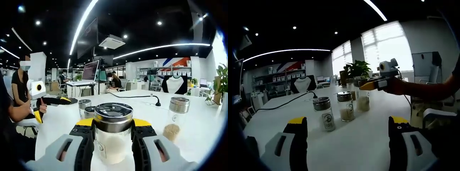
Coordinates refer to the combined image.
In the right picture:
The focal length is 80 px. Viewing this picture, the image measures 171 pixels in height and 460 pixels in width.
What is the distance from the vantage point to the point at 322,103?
0.159 m

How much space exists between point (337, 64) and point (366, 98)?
403.4 centimetres

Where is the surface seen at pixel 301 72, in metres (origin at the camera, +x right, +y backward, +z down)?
(-3.064, -4.180, -0.827)

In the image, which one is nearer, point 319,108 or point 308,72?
point 319,108

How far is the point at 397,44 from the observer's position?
1.685 m

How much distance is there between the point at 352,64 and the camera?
102.1 cm

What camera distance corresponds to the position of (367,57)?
2.612 metres

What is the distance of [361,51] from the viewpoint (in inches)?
106.92

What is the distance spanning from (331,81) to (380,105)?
2425 mm

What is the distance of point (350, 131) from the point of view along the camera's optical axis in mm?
163

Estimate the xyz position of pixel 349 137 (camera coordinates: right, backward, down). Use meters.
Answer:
(0.003, -0.140, 0.119)

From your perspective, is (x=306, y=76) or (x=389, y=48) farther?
(x=389, y=48)

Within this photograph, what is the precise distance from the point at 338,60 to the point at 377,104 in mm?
3979

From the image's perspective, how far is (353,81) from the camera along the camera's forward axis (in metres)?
0.406

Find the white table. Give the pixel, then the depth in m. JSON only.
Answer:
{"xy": [374, 117], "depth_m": 0.211}

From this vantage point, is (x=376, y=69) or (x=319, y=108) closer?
(x=319, y=108)

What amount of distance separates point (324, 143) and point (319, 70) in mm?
5532

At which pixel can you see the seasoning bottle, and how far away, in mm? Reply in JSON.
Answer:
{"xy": [363, 97], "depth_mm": 259}

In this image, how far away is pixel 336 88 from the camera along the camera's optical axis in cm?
105.1
